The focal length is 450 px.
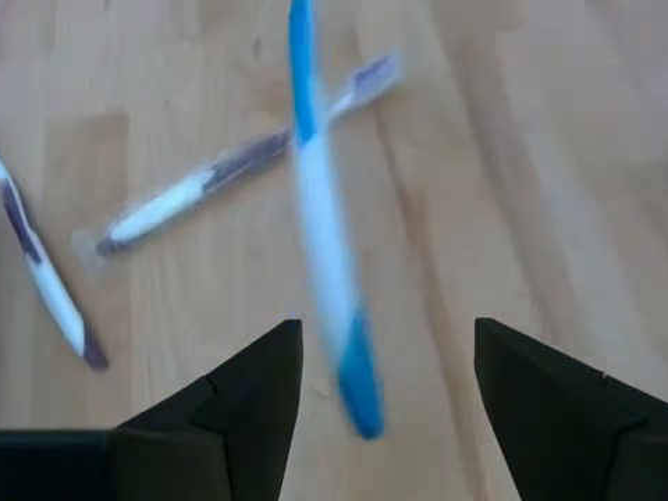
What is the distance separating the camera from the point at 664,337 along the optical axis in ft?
0.634

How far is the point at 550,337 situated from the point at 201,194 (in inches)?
7.16

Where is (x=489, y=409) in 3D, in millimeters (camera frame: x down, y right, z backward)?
(34, 33, -95)

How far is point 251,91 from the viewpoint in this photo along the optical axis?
26.1 centimetres

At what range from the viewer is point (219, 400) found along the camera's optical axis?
6.6cm

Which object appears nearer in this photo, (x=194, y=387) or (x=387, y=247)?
(x=194, y=387)

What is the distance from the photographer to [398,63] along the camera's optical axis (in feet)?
0.842

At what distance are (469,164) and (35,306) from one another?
0.230 meters

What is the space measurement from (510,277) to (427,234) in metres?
0.043

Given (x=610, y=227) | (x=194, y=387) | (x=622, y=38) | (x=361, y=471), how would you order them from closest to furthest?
(x=194, y=387), (x=361, y=471), (x=610, y=227), (x=622, y=38)

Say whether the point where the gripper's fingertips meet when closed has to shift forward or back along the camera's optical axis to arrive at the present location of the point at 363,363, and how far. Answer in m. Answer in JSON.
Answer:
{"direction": "forward", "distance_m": 0.091}

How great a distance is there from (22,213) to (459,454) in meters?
0.243

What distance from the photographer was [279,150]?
241mm

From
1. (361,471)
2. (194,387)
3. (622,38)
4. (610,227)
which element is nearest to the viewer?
(194,387)

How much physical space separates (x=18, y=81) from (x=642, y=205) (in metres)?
0.360

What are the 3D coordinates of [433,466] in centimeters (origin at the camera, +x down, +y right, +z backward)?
(9.0, 4.1, -18.4)

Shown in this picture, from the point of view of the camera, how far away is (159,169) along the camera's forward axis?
24.8cm

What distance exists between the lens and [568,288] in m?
0.205

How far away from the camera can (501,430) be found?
0.294 feet

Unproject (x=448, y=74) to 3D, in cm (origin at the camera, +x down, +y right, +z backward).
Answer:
(-10.0, 6.5, -25.4)

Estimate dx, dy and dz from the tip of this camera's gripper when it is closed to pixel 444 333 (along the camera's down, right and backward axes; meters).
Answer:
(0.017, 0.038, -0.093)

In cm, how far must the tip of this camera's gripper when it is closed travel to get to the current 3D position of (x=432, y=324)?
10.2

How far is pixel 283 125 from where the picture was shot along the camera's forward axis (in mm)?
251

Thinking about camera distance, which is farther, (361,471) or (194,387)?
(361,471)

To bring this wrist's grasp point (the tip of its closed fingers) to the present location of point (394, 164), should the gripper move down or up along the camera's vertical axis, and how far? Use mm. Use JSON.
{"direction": "up", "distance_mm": 65}

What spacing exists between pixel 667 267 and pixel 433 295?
109 millimetres

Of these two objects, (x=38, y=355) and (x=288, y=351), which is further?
(x=38, y=355)
